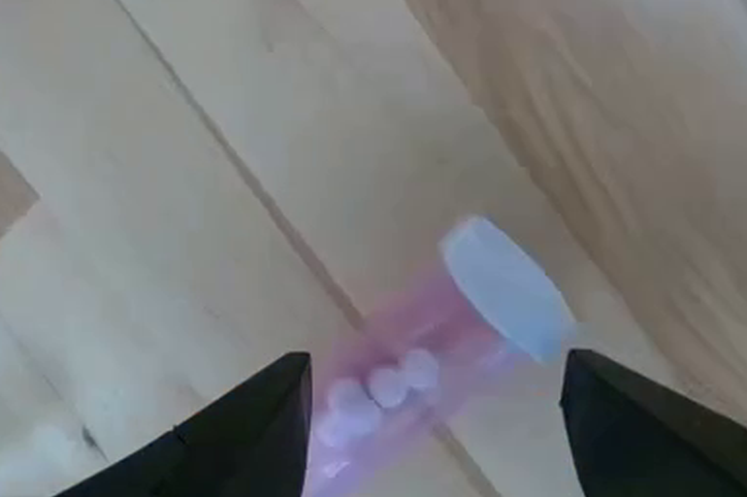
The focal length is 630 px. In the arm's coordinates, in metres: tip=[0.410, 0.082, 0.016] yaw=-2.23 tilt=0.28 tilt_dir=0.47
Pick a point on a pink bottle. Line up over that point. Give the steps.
Pink bottle: pixel (423, 356)
Going straight down, the gripper lands at: (458, 343)
Error right in the image ≈ -0.006 m
Error up in the image ≈ -0.003 m
Image right, in the arm's axes = (cos(yaw), sin(yaw)) = (cos(-2.23), sin(-2.23)) = (-0.612, -0.790)
Image up, in the arm's axes = (-sin(yaw), cos(yaw)) = (0.790, -0.612)
Move = error right * image right + error up * image up = -0.006 * (-0.612, -0.790) + (-0.003) * (0.790, -0.612) = (0.001, 0.007) m
New position = tip + move = (0.410, 0.082) + (0.001, 0.007) = (0.411, 0.089) m
Distance to move = sqrt(0.001^2 + 0.007^2) = 0.007 m
Lined up already (within 0.02 m)? 0.007 < 0.02, so yes
